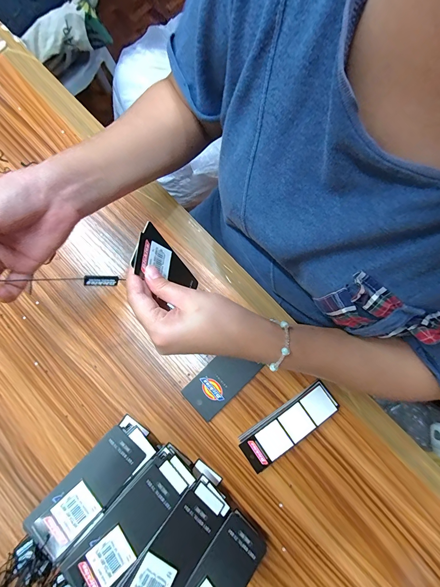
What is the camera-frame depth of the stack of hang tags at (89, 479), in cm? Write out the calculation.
Opposite edges: (144, 427), (39, 546)
Actual size across the line of sight: about 16.7 cm
Size in pixels = sqrt((144 - 39)^2 + (546 - 427)^2) = 159 px
Focal length: about 280 px
Depth = focal length * actual size / size in pixels = 280 * 16.7 / 159 = 29.4 cm
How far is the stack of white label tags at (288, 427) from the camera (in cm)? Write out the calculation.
Opposite edges: (246, 458), (330, 393)
Actual size across the line of sight: about 12.7 cm
Size in pixels = sqrt((330 - 246)^2 + (458 - 393)^2) = 106 px
Depth = focal length * actual size / size in pixels = 280 * 12.7 / 106 = 33.5 cm
